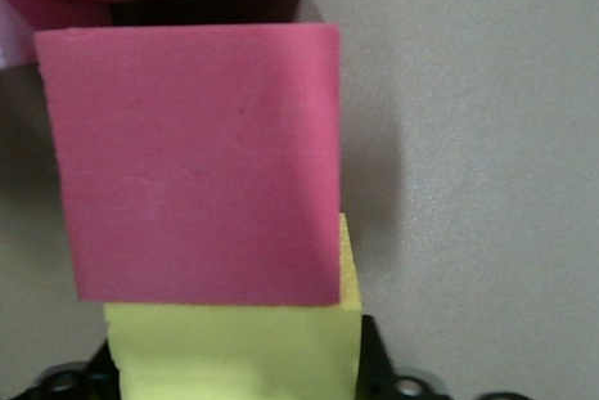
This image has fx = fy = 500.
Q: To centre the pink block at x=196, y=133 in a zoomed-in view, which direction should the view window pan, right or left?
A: left
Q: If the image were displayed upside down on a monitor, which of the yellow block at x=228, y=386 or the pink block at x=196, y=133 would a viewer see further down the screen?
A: the pink block
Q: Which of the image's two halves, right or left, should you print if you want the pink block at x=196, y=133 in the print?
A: left
